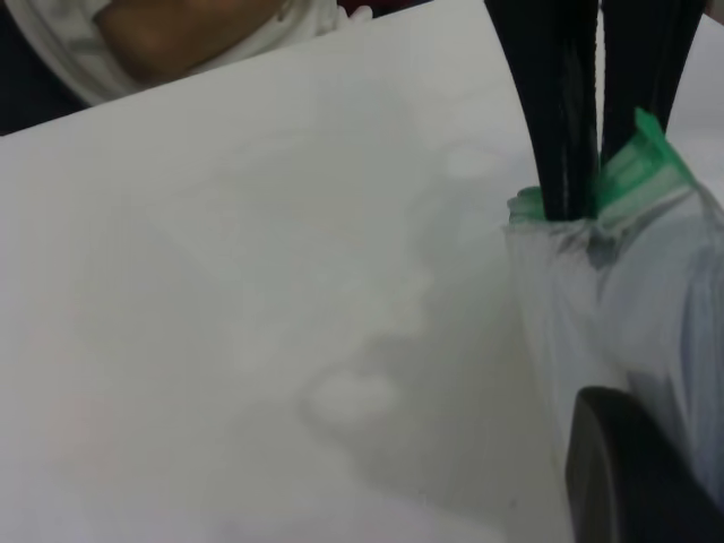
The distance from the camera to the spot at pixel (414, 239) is 41.3 centimetres.
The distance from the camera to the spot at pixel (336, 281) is 39.7 centimetres.
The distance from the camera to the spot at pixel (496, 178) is 44.1 centimetres.
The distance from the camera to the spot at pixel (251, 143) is 51.3 centimetres.
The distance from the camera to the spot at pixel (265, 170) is 48.6 centimetres.
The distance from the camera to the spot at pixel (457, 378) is 33.8 centimetres.
